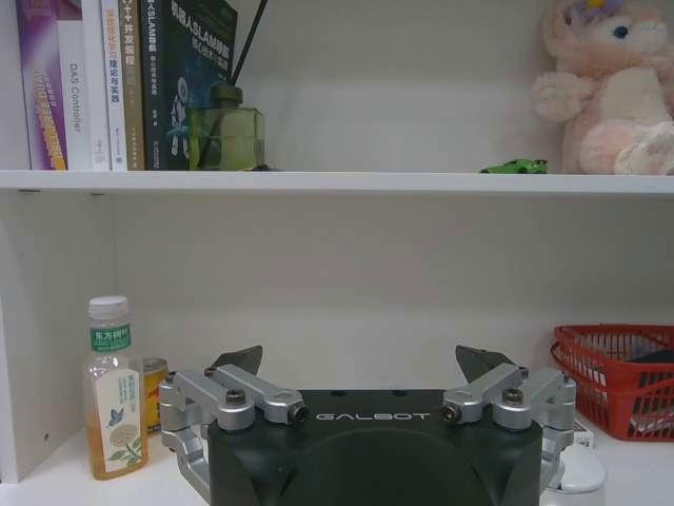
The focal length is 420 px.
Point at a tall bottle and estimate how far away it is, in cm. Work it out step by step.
Position in the image: (113, 371)
Endpoints: (107, 298), (119, 475)
Span in the image = √((119 - 107)² + (475 - 298)²) = 177 px
Actual span ≈ 20.7 cm
Distance = focal length × actual span / span in the image = 420 × 20.7 / 177 = 49.1 cm
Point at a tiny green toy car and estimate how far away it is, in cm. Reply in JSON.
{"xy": [522, 166], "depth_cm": 49.8}
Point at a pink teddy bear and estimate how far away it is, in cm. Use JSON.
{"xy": [612, 83], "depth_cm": 55.7}
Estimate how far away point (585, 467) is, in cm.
34.7
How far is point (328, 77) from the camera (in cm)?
64.8
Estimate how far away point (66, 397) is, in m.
0.551
